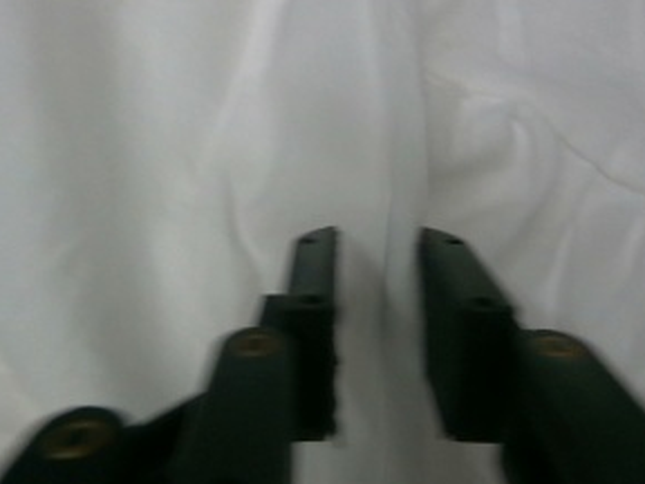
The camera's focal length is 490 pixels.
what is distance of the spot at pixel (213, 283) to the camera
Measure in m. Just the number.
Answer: 0.12
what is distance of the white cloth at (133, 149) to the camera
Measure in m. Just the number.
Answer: 0.15
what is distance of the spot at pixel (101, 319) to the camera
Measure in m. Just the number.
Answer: 0.13
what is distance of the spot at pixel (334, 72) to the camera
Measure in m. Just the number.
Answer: 0.16
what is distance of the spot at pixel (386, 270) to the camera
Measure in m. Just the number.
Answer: 0.11
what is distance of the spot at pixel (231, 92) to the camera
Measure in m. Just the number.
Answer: 0.16
